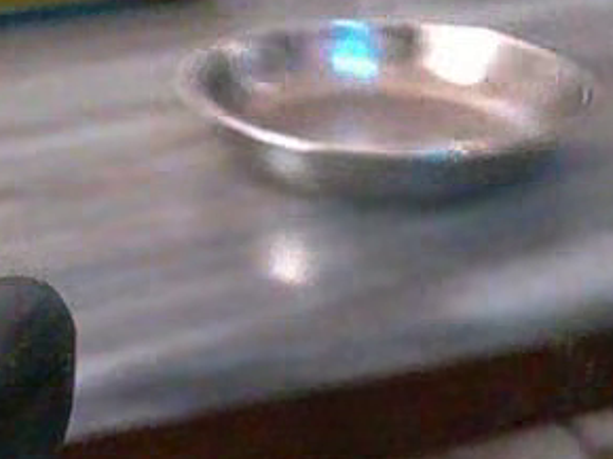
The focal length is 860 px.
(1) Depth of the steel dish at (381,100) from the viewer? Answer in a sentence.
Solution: As far as I can tell, the steel dish at (381,100) is 382 mm from the camera.
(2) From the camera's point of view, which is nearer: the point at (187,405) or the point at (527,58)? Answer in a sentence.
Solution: Of the point at (527,58) and the point at (187,405), the one nearer the lens is the point at (187,405).
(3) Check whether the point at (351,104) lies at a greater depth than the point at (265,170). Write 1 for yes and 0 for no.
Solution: 1
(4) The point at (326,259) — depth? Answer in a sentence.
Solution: From the viewpoint of this photo, the point at (326,259) is 289 mm away.
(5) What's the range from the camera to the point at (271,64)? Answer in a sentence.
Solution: Seen from the camera, the point at (271,64) lies at a depth of 389 mm.
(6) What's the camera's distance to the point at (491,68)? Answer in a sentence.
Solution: The distance from the camera to the point at (491,68) comes out to 374 mm.
